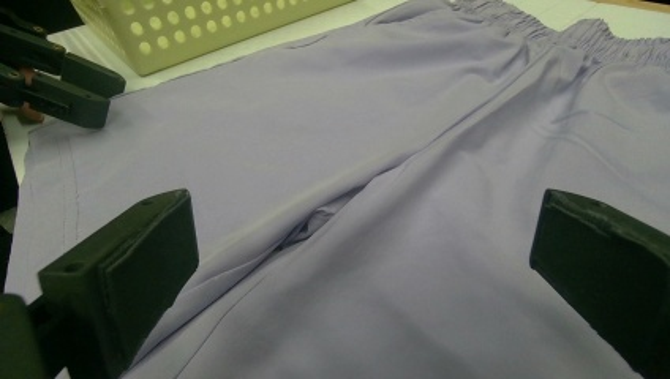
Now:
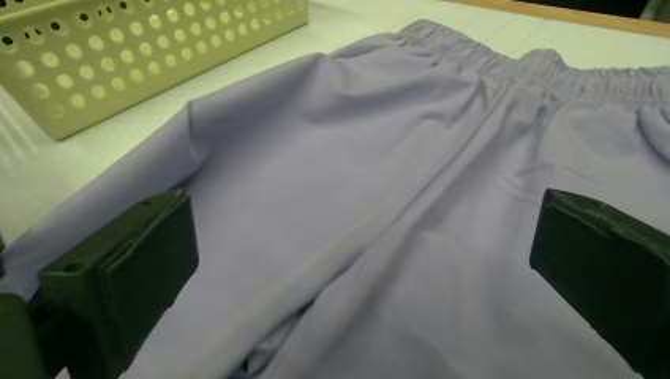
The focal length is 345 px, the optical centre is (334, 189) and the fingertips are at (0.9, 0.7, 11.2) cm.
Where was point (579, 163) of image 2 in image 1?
[614, 113]
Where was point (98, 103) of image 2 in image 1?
[178, 47]
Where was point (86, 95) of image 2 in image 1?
[169, 38]
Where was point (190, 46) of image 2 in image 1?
[258, 5]
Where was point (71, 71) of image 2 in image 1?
[162, 15]
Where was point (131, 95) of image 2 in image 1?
[205, 44]
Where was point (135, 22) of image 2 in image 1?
out of view
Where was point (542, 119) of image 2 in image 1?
[583, 78]
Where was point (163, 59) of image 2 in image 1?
[234, 14]
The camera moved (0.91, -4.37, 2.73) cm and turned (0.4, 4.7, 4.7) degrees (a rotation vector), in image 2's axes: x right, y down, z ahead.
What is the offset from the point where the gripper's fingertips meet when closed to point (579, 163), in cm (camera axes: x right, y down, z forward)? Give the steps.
Match in image 1: (614, 113)
Lens distortion: small
Corrected for the turn = (614, 113) rotated by (-0.4, -4.7, -4.7) degrees = (563, 100)
Disparity in y = 100 - 163 = -63 px
Pixels from centre = 100 - 189 = -89 px
Depth = (focal length * move down - pixels from centre * move ahead) / disparity = (345 * (-4.37) - (-89) * 2.73) / (-63) = (-1507.65 - (-242.97)) / (-63) = -1264.68 / (-63) = 20.1 cm
Right of the camera ≈ 14.4 cm
Down from the camera ≈ -1.5 cm
From the fingertips = (right, down, depth) - fingertips = (14.4, -1.5, 20.1) - (0.9, 0.7, 11.2) = (13.5, -2.2, 8.9) cm
If I closed now, would that point be between the fingertips? no
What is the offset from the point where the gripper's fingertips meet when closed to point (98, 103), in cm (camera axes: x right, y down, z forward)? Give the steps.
Match in image 1: (178, 47)
Lens distortion: small
Corrected for the turn = (178, 47) rotated by (-0.4, -4.7, -4.7) degrees = (131, 59)
Disparity in y = 59 - 103 = -44 px
Pixels from centre = 59 - 189 = -130 px
Depth = (focal length * move down - pixels from centre * move ahead) / disparity = (345 * (-4.37) - (-130) * 2.73) / (-44) = (-1507.65 - (-354.9)) / (-44) = -1152.75 / (-44) = 26.2 cm
Right of the camera ≈ -18.1 cm
Down from the camera ≈ -6.6 cm
From the fingertips = (right, down, depth) - fingertips = (-18.1, -6.6, 26.2) - (0.9, 0.7, 11.2) = (-19.0, -7.3, 15.0) cm
If I closed now, would that point be between the fingertips? no
